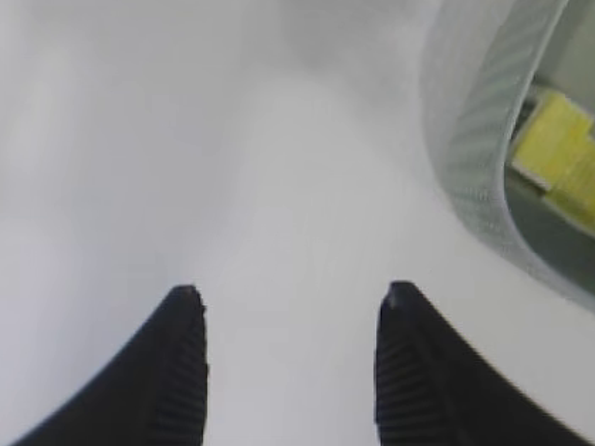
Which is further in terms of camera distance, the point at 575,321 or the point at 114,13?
the point at 575,321

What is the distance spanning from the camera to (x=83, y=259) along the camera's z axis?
0.948 feet

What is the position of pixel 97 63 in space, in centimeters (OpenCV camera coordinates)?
(-8.4, -6.7, 28.8)

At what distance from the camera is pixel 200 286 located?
29.6cm

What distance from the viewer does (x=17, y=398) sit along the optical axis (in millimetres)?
287

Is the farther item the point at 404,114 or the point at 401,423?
the point at 404,114

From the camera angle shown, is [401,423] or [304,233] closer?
[401,423]

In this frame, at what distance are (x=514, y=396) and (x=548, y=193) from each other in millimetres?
233

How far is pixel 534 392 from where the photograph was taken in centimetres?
31.5

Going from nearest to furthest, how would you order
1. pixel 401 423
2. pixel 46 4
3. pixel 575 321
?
1. pixel 401 423
2. pixel 46 4
3. pixel 575 321

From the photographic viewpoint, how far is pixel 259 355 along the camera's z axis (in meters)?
0.299

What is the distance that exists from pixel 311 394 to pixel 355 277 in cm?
5.2

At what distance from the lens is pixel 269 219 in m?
0.298

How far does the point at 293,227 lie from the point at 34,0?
5.68 inches

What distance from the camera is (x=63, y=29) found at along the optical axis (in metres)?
0.287

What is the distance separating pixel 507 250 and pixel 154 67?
0.162m

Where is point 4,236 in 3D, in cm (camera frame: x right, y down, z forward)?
(-11.8, 0.5, 28.5)

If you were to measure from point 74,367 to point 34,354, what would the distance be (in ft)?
0.054

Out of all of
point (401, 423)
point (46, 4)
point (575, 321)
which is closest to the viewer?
point (401, 423)

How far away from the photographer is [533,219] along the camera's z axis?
0.306 meters

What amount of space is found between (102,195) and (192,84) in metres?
0.060

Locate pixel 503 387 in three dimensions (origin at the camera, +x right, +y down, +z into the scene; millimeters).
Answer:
(25, 20, 87)

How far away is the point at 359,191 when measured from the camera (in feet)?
0.995
